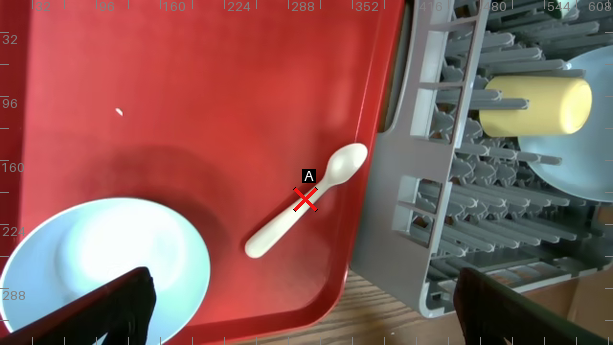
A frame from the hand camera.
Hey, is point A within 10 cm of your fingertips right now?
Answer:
no
